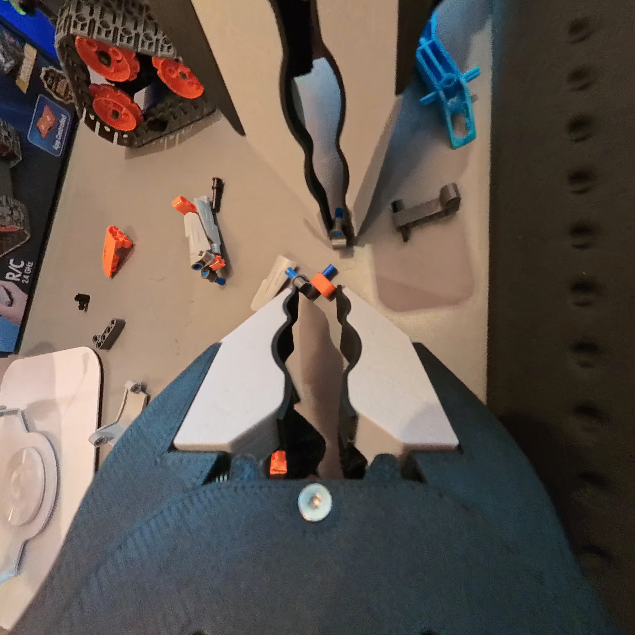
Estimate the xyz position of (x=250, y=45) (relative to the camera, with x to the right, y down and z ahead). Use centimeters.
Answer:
(-2.3, -9.2, 9.0)

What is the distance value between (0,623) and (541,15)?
21.56 inches

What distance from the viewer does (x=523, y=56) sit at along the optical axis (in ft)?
0.388

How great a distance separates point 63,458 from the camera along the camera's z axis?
22.7cm

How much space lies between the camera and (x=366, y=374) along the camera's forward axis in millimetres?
81

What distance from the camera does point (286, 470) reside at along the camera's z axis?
14.8 centimetres

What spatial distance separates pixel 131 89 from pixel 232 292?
0.209m

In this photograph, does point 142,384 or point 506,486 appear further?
point 142,384

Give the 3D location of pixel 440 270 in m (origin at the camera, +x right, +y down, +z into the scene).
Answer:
(0.062, -0.024, 0.136)

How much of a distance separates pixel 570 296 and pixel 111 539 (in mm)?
147

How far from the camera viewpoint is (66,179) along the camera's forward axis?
30.1 centimetres

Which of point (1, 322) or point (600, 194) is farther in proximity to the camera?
point (1, 322)

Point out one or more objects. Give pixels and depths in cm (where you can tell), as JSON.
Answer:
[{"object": "blue pin", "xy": [330, 270], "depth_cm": 15.5}, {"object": "printed box", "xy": [20, 172], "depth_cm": 27.2}, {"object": "pale grey curved panel", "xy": [275, 278], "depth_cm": 16.5}, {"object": "dark grey connector", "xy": [302, 283]}]

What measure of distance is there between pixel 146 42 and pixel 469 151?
0.218 meters

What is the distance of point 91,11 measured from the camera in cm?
17.0

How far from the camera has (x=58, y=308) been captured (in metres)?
0.270

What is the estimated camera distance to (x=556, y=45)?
111mm

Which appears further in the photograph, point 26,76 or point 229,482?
point 26,76
